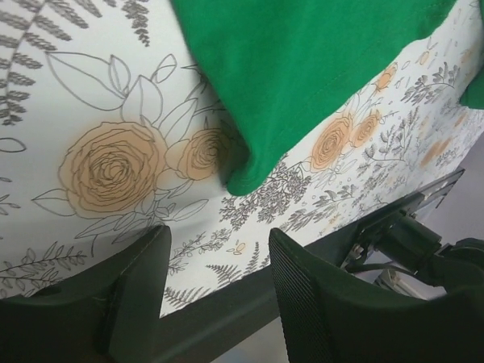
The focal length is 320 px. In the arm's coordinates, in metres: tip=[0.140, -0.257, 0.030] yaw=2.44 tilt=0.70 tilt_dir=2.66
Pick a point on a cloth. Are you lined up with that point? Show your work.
Cloth: pixel (282, 64)
Spot straight below the gripper: (195, 214)
Error right in the image ≈ 0.028 m
Error up in the image ≈ 0.074 m
Image right, in the arm's axes = (cos(yaw), sin(yaw)) = (cos(2.44), sin(2.44)) = (-0.764, 0.645)
Image up, in the arm's axes = (-sin(yaw), cos(yaw)) = (-0.645, -0.764)
Move = error right * image right + error up * image up = 0.028 * (-0.764, 0.645) + 0.074 * (-0.645, -0.764) = (-0.069, -0.038) m
Goal = tip + move = (0.140, -0.257) + (-0.069, -0.038) = (0.071, -0.295) m
Distance to move = sqrt((-0.069)^2 + (-0.038)^2) = 0.079 m
Lined up (within 0.02 m)? 0.079 >= 0.02, so no
